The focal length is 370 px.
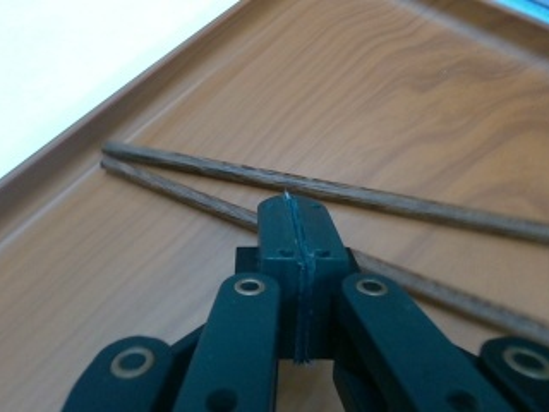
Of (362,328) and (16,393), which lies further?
(16,393)

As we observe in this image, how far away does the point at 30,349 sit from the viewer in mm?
98

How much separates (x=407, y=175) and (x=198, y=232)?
0.073 m

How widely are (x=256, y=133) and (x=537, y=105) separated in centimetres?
10.8

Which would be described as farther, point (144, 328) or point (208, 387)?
point (144, 328)

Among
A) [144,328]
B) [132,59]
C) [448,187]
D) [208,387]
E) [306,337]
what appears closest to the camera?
[208,387]

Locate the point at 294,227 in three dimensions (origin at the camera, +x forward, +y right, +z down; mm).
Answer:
(85, 4, 5)

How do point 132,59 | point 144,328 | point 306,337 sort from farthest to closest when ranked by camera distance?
point 132,59, point 144,328, point 306,337

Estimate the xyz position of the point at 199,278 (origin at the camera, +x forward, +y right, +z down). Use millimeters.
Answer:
(109, -22, 22)

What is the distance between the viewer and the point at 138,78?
5.15 inches

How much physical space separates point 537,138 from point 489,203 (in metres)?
0.037

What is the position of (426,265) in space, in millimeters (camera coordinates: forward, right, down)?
(115, 45, 18)

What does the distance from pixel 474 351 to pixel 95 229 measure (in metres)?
0.112

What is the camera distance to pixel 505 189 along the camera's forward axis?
0.422ft

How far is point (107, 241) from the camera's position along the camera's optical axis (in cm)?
11.3

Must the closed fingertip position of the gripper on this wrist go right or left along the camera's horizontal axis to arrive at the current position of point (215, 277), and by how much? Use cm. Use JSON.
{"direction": "left", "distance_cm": 2.0}

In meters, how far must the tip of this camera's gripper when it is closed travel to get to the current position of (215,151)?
0.039

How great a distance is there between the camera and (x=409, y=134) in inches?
5.41

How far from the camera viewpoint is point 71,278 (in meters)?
0.107

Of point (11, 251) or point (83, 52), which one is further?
point (83, 52)

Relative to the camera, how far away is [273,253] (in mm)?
75

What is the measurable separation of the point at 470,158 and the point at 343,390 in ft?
0.325

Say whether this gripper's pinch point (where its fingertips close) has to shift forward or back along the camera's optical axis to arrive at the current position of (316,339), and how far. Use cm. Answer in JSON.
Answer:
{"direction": "back", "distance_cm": 3.8}

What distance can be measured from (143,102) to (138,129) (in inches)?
0.41

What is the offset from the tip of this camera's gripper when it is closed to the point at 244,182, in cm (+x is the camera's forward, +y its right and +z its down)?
(1.0, -1.3, -1.5)

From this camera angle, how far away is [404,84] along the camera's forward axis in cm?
14.8

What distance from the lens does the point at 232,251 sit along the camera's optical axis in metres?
0.114
